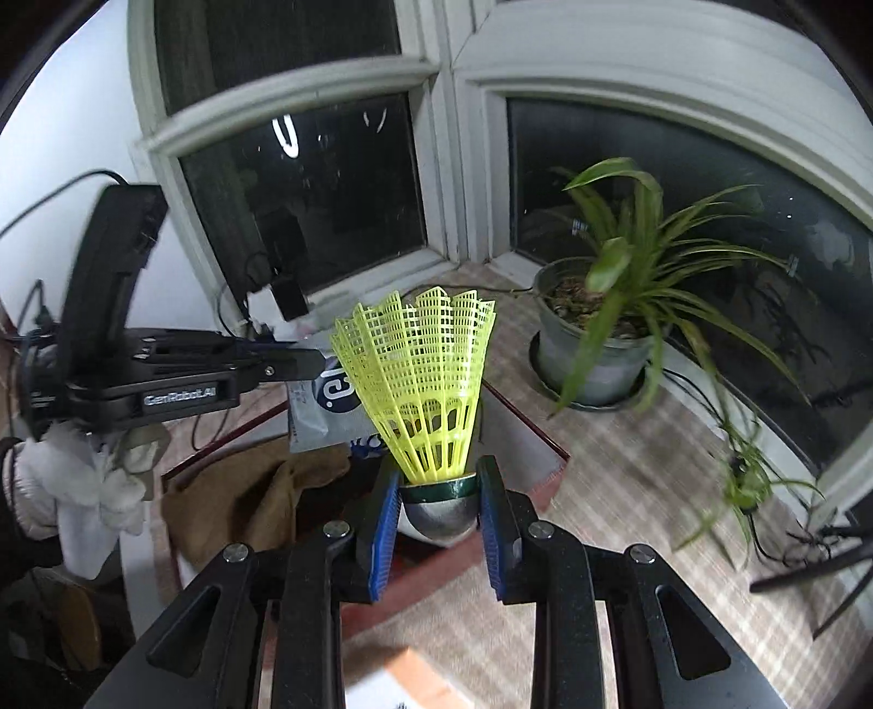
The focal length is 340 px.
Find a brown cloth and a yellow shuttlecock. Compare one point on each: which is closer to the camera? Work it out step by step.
Brown cloth: pixel (246, 496), depth ≈ 24.9 cm
Yellow shuttlecock: pixel (413, 362), depth ≈ 11.5 cm
Compare the depths: 11.5 < 24.9
Closer to the camera: yellow shuttlecock
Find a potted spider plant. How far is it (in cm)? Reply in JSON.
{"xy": [610, 308], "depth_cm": 22.9}
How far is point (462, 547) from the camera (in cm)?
19.2
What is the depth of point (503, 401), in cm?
25.8
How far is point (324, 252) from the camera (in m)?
0.510
